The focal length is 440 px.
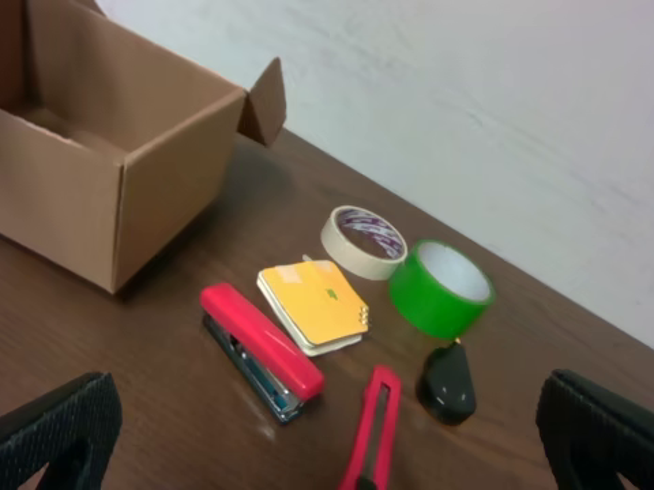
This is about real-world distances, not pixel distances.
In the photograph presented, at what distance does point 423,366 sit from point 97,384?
12.55 inches

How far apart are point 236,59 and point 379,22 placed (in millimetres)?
208

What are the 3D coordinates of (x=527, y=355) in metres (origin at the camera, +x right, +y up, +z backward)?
(0.208, -0.115, -0.455)

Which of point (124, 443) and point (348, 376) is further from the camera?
point (348, 376)

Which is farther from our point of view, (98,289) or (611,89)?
(611,89)

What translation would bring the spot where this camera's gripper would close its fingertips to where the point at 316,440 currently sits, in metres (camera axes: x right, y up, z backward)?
(-0.006, -0.088, -0.182)

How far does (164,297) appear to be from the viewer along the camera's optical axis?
12.22 inches

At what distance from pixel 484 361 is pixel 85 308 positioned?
339mm

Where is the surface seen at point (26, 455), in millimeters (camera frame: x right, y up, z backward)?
(-47, -33, -69)

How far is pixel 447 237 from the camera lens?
23.30 inches

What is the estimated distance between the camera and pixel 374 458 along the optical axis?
0.281 m

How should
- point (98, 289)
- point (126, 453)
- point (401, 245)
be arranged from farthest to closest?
point (401, 245), point (98, 289), point (126, 453)

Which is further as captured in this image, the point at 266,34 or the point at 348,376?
the point at 266,34

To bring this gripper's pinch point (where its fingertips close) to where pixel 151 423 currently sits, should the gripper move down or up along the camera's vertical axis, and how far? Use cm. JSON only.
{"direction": "down", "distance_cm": 6.4}

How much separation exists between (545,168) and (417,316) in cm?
28.7

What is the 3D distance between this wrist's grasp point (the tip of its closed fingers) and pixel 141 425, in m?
0.186

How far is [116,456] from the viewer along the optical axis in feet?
0.725

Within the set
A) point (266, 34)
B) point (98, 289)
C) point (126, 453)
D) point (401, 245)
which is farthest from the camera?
point (266, 34)

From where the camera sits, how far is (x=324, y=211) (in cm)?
50.0

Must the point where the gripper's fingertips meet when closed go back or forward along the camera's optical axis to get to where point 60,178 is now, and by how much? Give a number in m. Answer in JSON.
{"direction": "forward", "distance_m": 0.128}

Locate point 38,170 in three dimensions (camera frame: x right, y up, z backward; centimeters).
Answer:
(-14.6, 3.8, -22.3)

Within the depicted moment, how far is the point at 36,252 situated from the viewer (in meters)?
0.265

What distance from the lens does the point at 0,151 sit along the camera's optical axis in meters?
0.222

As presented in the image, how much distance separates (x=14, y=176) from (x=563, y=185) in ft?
1.840

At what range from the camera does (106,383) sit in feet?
0.301

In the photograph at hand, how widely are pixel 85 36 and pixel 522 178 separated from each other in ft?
1.633

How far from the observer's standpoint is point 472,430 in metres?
0.340
